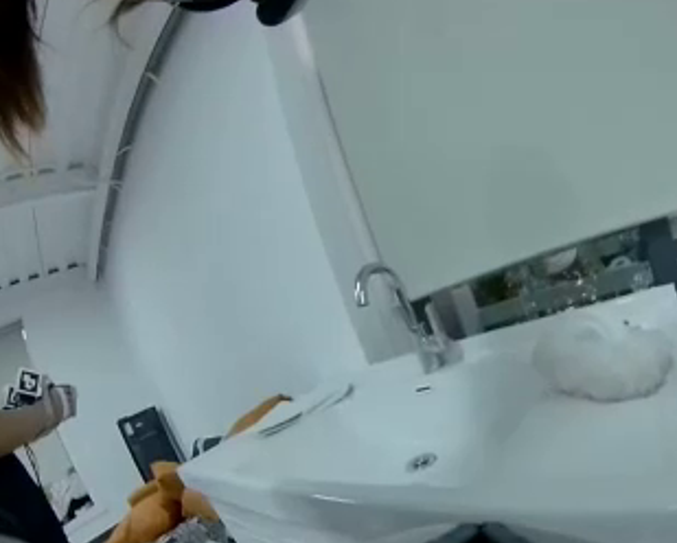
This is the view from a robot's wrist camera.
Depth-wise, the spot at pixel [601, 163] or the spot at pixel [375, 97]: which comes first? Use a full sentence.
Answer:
The nearer to the camera, of the spot at pixel [601, 163] and the spot at pixel [375, 97], is the spot at pixel [601, 163].
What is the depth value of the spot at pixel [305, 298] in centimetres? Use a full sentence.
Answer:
The distance between the lens and the spot at pixel [305, 298] is 107.1cm.
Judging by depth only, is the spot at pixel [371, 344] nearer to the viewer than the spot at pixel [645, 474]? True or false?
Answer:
false
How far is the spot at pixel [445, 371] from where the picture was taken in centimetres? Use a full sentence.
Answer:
The distance from the camera to the spot at pixel [445, 371] is 64.1cm.
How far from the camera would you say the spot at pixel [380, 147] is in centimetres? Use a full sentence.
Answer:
The spot at pixel [380, 147] sits 101.1cm from the camera.
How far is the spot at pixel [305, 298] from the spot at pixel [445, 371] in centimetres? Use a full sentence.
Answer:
The distance separating the spot at pixel [305, 298] and the spot at pixel [445, 371] is roughly 54.5cm.
